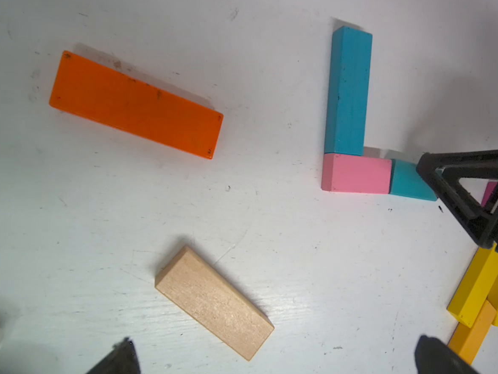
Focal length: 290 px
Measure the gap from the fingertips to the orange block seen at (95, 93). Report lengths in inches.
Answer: 6.2
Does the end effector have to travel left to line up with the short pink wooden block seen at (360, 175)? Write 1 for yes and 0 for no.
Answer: 0
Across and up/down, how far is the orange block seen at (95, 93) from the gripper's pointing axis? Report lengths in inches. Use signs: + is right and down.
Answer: -4.1, -2.5
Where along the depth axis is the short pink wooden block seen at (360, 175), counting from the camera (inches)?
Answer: 9.2
